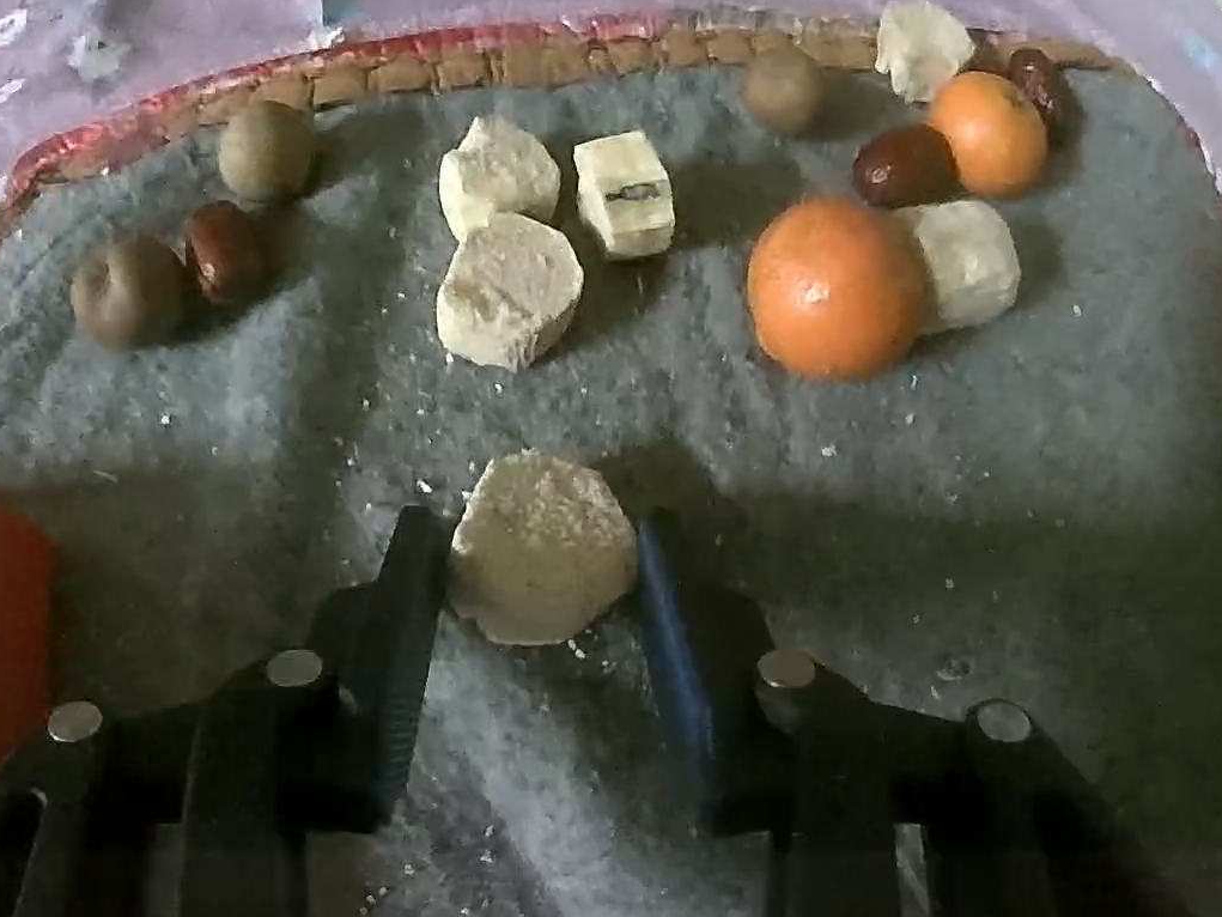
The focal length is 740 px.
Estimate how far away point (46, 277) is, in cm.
14.7
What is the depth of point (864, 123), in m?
0.171
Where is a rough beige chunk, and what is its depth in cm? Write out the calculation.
Position in the image: (546, 546)
Edges: (518, 644), (572, 462)
Size in the image = √((572 − 518)² + (644 − 462)²) = 190 px
Physical size ≈ 3.0 cm
Distance from the camera = focal length × physical size / size in the image = 740 × 3.0 / 190 = 11.7 cm
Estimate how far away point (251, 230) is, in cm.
14.3
